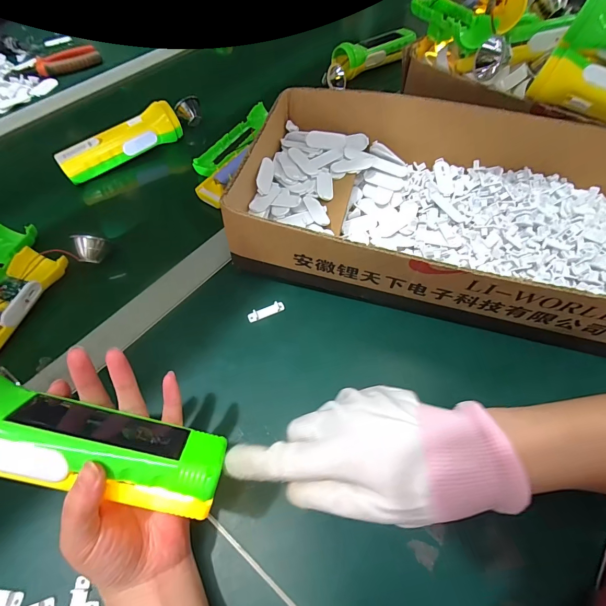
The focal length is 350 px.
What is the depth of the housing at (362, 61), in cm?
59.9
